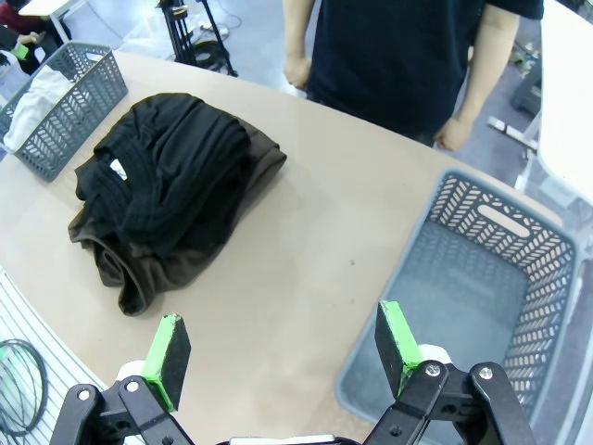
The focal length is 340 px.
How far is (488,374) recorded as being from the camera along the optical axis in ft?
0.286

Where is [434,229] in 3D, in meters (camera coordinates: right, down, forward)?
(0.208, -0.001, 0.480)

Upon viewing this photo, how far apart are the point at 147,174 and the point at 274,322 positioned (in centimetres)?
25.3

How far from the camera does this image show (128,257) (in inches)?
16.56

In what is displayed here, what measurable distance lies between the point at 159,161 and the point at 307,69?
19.38 inches

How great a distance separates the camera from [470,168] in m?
0.527

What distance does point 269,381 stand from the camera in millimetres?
409

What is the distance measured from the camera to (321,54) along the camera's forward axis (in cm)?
64.3

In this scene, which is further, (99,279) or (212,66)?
(212,66)

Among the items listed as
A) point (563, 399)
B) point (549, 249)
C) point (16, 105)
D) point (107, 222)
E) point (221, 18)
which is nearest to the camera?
point (549, 249)

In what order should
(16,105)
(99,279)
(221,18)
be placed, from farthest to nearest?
(221,18)
(16,105)
(99,279)

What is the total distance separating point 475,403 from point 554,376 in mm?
1642

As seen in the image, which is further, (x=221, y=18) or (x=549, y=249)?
(x=221, y=18)

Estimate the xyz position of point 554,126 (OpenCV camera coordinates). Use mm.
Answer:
(589, -235, 581)

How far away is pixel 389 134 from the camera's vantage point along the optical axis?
561 millimetres

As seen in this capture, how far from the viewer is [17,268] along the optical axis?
0.494 metres

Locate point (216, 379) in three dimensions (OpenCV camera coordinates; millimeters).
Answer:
(-106, 199, 412)

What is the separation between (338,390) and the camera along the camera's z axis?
287 millimetres

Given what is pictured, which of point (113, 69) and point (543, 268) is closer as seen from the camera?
point (543, 268)

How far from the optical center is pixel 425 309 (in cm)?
43.2

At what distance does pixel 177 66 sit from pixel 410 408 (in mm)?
801

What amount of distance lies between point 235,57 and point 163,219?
2.000 meters

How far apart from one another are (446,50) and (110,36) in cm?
264.7
